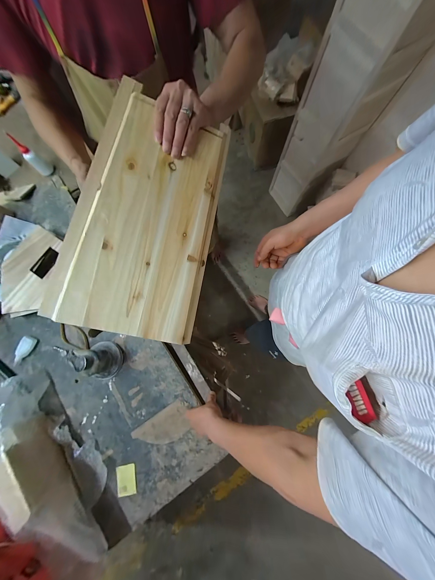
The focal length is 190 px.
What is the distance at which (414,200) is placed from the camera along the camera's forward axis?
0.17 metres

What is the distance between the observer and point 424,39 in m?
0.64

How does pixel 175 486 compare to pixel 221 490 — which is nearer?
pixel 175 486

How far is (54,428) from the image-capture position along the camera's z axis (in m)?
0.55

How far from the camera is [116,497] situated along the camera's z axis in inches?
21.63

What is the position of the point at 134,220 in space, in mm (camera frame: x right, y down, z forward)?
(-153, -127, 346)

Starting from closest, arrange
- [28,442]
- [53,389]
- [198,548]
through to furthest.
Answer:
[28,442], [53,389], [198,548]

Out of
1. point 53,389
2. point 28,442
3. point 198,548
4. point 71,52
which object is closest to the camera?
point 71,52

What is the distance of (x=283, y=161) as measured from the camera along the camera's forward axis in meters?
1.26

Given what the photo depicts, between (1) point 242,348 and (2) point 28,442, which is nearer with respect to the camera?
(2) point 28,442

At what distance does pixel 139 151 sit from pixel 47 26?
0.30 m

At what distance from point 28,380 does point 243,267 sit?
1.33 meters

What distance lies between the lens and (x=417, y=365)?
145 mm

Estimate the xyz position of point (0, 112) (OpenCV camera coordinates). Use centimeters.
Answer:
(-116.0, -94.8, 100.9)

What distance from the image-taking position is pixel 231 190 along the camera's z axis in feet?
5.37

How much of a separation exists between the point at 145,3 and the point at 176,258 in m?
0.49

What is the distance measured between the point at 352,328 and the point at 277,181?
5.082 feet

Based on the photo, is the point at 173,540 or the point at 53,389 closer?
the point at 53,389

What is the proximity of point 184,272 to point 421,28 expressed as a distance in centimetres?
107.9

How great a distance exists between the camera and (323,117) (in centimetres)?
100.0

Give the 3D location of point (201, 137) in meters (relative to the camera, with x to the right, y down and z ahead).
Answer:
(-0.032, -0.295, 0.366)

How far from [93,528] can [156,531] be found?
1117 mm

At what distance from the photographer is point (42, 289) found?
2.115 ft
